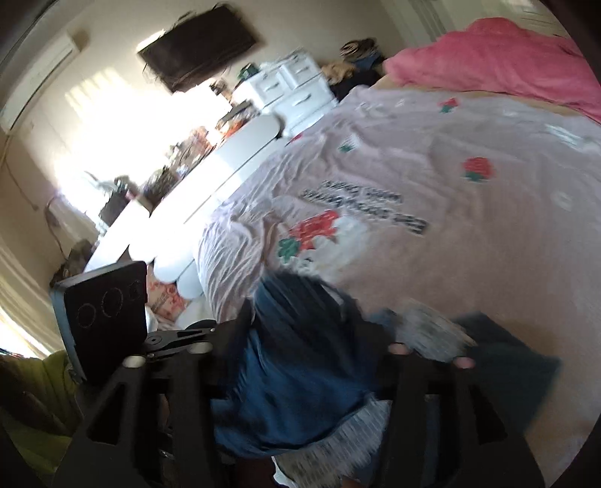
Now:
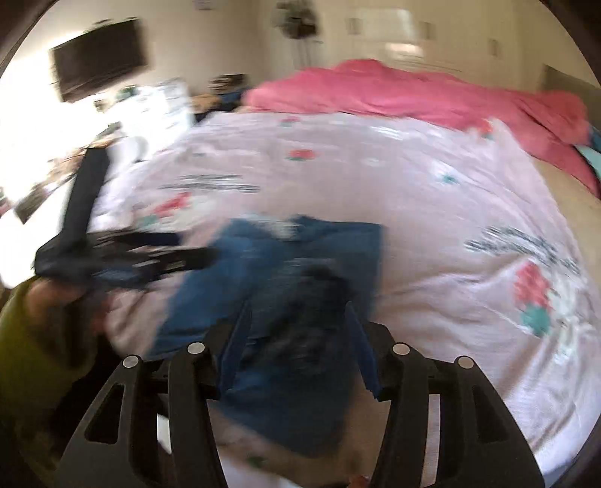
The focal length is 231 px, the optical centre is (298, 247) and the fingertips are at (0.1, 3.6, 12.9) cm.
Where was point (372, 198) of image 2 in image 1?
[568, 279]
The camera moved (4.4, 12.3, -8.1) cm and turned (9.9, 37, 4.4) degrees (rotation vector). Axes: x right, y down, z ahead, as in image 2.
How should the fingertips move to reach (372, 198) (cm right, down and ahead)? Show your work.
Match in image 1: (568, 279)
Lens distortion: noticeable, but triangulation still works here
Without the rotation = (568, 279) rotated by (-9.9, -37, -4.4) degrees = (354, 294)
Disparity in y = 294 - 198 = 96 px
Pixels from centre = 294 - 247 = 47 px
Depth = (focal length × move down - pixels from centre × move ahead) / disparity = (231 × 12.3 - 47 × (-8.1)) / 96 = (2841.3 - (-380.7)) / 96 = 3222 / 96 = 33.6 cm
Right of the camera ≈ 11.3 cm
Down from the camera ≈ -7.6 cm
Offset = (right, down, depth) - fingertips = (11.3, -7.6, 33.6) - (0.1, 3.6, 12.9) = (11.2, -11.2, 20.7) cm
Would the fingertips close on that exact spot? no
